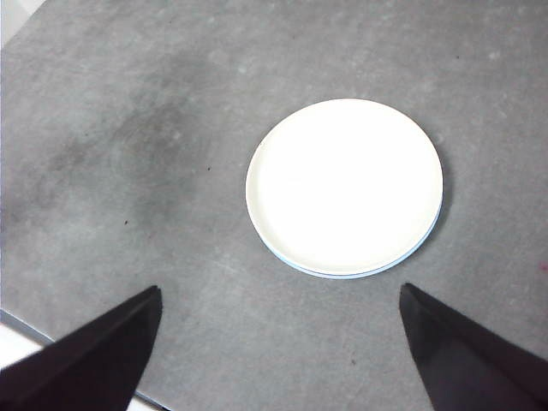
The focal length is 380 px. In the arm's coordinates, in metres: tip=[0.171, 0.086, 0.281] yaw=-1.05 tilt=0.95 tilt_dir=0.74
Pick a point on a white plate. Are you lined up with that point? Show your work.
White plate: at (345, 183)
Where the gripper would land if it went straight down: (364, 388)
Offset right in the picture ≈ 0.002 m
Offset up in the picture ≈ 0.206 m
Picture right, in the arm's axes = (cos(yaw), sin(yaw)) = (cos(-1.05), sin(-1.05)) = (0.498, -0.867)
Picture up, in the arm's axes = (-sin(yaw), cos(yaw)) = (0.867, 0.498)
Move = offset right × picture right + offset up × picture up = 0.002 × (0.498, -0.867) + 0.206 × (0.867, 0.498) = (0.180, 0.101) m
New position = tip + move = (0.171, 0.086) + (0.180, 0.101) = (0.351, 0.187) m
Distance to move = √(0.180² + 0.101²) = 0.206 m
Lined up (within 0.02 m)? 0.206 ≥ 0.02, so no
